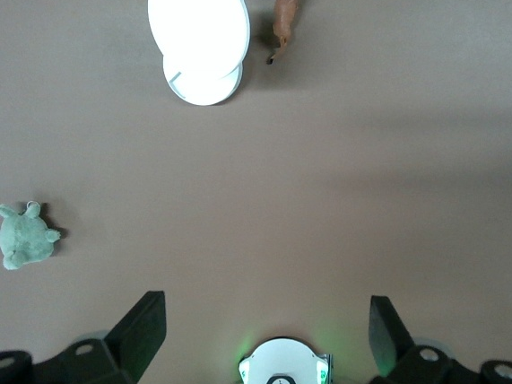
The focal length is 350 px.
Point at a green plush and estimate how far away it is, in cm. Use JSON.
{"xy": [27, 239], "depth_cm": 60.9}
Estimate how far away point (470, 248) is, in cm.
65.7
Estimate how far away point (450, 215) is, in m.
0.638
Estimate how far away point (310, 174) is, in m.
0.617
